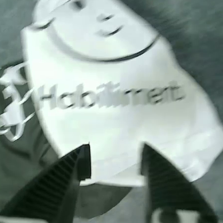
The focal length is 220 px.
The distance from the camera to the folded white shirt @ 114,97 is 18 centimeters.
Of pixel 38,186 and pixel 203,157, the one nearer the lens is pixel 38,186.
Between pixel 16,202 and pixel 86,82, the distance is 11 centimeters.
